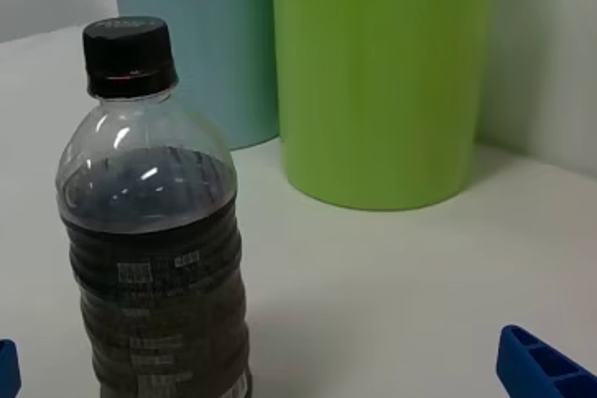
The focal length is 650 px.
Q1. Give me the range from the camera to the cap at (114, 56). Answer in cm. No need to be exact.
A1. approx. 21 cm

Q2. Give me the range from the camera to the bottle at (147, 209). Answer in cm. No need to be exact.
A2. approx. 22 cm

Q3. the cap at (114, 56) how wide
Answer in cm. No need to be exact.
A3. approx. 3 cm

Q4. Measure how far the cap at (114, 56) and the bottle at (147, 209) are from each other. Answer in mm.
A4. approx. 53 mm

